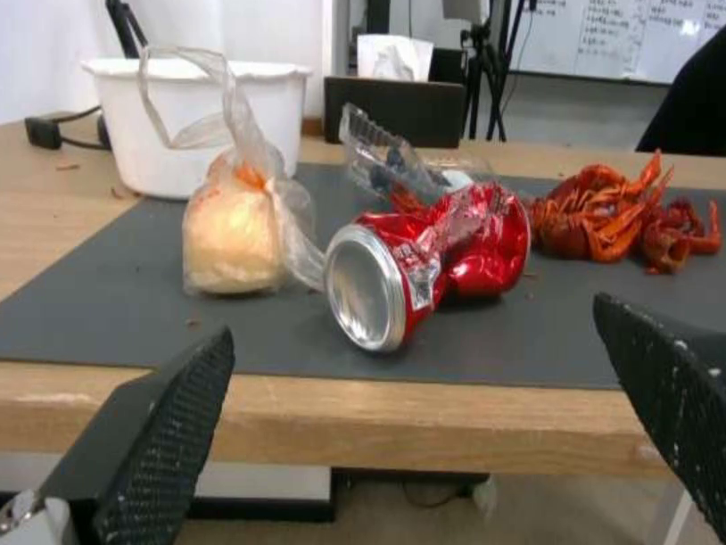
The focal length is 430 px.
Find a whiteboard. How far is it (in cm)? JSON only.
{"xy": [611, 20], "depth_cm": 234.2}
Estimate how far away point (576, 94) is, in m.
2.661
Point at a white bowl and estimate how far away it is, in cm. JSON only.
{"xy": [156, 171], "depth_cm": 40.3}
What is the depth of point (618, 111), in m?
2.701
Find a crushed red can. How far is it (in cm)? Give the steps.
Pixel: (462, 247)
Endpoints: (331, 306), (522, 207)
Apparent size = √((522 − 331)² + (306 − 207)²) = 215 px
Actual size ≈ 13.4 cm
Depth = focal length × actual size / apparent size = 430 × 13.4 / 215 = 26.8 cm
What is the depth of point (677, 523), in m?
1.054
